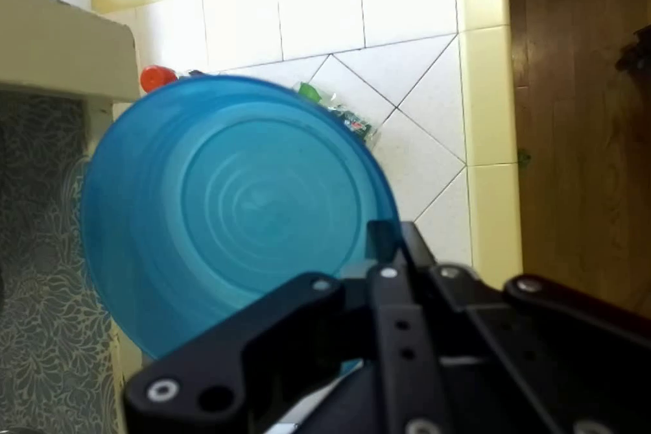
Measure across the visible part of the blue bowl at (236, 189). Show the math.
Physical size ≈ 12.1 cm
Opposite edges: (85, 255), (354, 136)
Size in the image = √((354 - 85)² + (255 - 136)²) = 294 px
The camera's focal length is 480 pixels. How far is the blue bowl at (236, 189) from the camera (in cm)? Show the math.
Depth = focal length · physical size / size in the image = 480 · 12.1 / 294 = 19.8 cm
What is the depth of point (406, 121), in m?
0.576
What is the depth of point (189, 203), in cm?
19.6
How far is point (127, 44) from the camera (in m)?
0.283
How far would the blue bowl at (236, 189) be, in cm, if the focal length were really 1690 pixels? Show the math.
Depth = focal length · physical size / size in the image = 1690 · 12.1 / 294 = 69.6 cm
